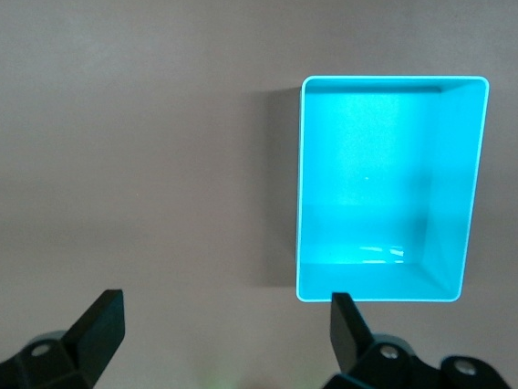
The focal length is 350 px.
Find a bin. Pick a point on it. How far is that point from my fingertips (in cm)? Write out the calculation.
Where the fingertips would meet: at (230, 299), depth ≈ 16.4 cm
Bin: at (389, 188), depth ≈ 57.8 cm
Ahead = object depth - fingertip depth = 57.8 - 16.4 = 41.4 cm
Right of the fingertips ≈ 23.4 cm
Down from the fingertips ≈ -3.1 cm
Distance = √(ahead² + right² + down²) = √(41.4² + 23.4² + (-3.1)²) = 47.7 cm
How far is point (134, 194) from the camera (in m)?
0.587
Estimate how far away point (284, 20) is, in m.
0.531
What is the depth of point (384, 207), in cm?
58.4
